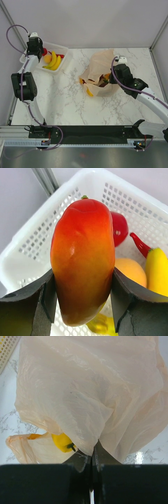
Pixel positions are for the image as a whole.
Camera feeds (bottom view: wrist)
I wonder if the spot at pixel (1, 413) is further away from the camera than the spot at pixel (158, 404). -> Yes
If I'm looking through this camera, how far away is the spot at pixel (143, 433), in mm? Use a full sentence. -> In this image, the depth of the spot at pixel (143, 433) is roughly 315 mm.
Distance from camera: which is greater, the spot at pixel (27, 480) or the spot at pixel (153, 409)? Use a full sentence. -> From the camera's viewpoint, the farther of the spot at pixel (27, 480) and the spot at pixel (153, 409) is the spot at pixel (153, 409).
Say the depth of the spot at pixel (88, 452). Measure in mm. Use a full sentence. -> The spot at pixel (88, 452) sits 97 mm from the camera.
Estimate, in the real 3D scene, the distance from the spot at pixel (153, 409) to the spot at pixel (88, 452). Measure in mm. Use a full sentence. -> The spot at pixel (153, 409) and the spot at pixel (88, 452) are 267 mm apart.
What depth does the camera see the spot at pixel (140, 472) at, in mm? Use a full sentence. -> The distance from the camera to the spot at pixel (140, 472) comes out to 31 mm.
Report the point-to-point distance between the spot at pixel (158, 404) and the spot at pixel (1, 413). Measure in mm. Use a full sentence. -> Taking depth into account, the spot at pixel (158, 404) and the spot at pixel (1, 413) are 468 mm apart.
